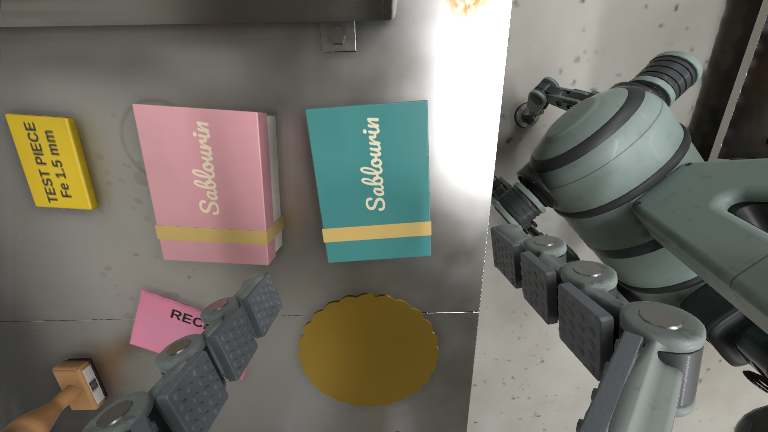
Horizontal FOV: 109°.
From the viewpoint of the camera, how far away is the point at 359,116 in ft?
0.654

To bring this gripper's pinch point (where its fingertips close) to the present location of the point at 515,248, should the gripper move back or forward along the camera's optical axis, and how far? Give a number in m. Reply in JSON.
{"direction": "back", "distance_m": 0.029}

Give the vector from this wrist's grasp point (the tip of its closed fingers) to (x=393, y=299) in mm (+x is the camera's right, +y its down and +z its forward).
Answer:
(11, 61, 146)

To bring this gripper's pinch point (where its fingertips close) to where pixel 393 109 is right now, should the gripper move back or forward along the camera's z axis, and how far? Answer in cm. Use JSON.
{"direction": "forward", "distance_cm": 5.1}

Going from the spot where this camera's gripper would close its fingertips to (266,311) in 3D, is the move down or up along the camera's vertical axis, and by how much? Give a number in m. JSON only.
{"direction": "down", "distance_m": 0.019}

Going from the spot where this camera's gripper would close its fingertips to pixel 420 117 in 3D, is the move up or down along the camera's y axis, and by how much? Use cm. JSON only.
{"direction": "up", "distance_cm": 9.9}

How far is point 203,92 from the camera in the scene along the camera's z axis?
230 mm

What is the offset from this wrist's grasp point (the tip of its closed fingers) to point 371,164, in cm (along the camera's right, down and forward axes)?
(-0.8, -6.7, 6.3)

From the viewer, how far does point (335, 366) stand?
12.53 inches

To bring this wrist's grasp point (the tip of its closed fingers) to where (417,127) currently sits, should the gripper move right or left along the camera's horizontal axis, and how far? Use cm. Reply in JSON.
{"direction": "right", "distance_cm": 2.6}

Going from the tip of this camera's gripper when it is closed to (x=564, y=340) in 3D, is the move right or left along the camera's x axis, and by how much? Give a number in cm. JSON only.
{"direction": "right", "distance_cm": 6.1}

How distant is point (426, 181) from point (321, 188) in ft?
0.268

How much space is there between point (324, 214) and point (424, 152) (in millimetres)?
92

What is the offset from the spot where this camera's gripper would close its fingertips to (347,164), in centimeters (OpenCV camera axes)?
(-2.7, -6.7, 6.3)

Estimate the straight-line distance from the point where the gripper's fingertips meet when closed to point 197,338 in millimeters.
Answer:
83

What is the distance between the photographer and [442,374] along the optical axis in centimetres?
32.8

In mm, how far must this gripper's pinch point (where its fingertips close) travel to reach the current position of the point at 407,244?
87

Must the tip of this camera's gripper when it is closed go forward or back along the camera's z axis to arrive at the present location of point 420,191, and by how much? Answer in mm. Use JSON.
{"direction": "forward", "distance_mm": 70}

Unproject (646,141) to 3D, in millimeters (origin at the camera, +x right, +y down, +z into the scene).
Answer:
(455, -129, 480)

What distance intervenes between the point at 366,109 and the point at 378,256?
0.117 metres
